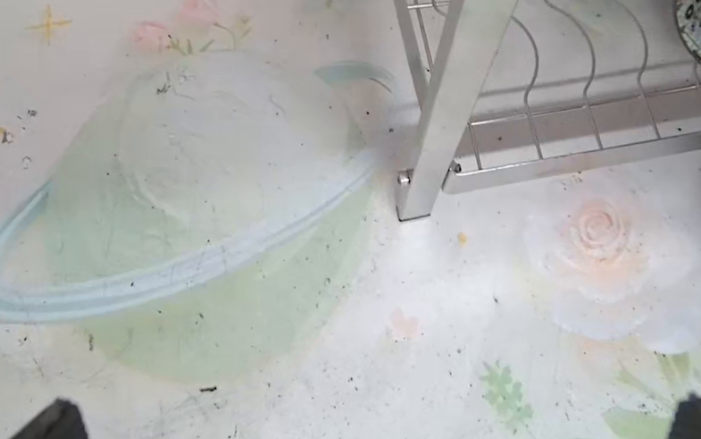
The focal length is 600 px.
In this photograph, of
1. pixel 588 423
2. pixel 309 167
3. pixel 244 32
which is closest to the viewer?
pixel 588 423

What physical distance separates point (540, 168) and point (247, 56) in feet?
0.683

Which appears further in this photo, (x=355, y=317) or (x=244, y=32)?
(x=244, y=32)

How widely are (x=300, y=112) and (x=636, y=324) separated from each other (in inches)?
9.42

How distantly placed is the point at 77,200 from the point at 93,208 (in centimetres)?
1.1

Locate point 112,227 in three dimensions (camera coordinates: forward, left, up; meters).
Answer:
(0.374, 0.141, -0.001)

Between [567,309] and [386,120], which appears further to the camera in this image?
[386,120]

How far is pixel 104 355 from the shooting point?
1.165ft

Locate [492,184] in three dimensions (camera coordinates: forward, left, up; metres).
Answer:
(0.329, -0.078, 0.019)

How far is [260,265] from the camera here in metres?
0.369

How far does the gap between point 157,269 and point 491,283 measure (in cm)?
19.6

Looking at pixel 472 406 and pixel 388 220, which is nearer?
pixel 472 406

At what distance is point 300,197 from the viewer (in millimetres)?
381

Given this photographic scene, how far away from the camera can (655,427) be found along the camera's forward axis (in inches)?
13.76

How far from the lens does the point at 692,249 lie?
376 mm

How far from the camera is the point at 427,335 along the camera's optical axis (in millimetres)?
360

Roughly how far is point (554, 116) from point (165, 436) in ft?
0.963

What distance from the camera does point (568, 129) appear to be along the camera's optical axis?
0.397 meters

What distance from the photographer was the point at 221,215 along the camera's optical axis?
37.7 centimetres

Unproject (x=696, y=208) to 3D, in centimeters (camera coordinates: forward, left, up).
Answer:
(38.3, -22.5, 0.8)

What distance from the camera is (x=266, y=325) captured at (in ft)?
1.183

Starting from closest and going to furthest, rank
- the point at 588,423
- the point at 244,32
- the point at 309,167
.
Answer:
the point at 588,423 → the point at 309,167 → the point at 244,32

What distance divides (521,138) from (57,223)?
292 millimetres
